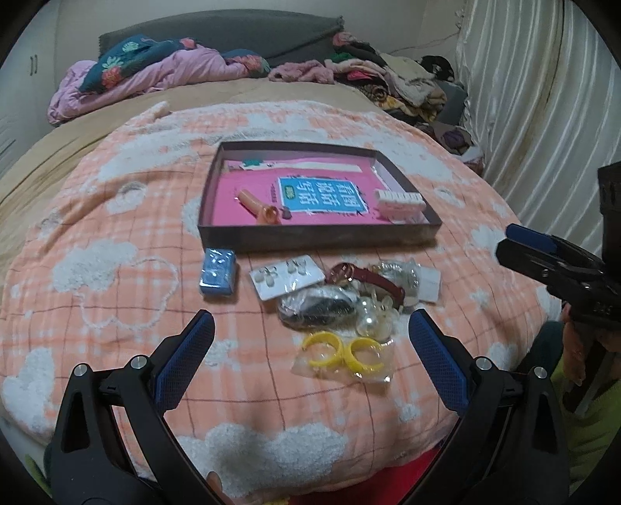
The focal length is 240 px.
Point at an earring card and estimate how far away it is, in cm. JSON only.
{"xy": [286, 275], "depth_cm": 22.7}
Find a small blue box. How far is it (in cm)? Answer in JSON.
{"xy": [218, 271], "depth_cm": 20.9}
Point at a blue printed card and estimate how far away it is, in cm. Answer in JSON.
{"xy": [322, 196], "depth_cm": 34.4}
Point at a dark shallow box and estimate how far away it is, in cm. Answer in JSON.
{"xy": [311, 237], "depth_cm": 25.5}
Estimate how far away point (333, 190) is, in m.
0.361
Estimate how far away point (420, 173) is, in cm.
49.0
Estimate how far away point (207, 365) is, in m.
0.171
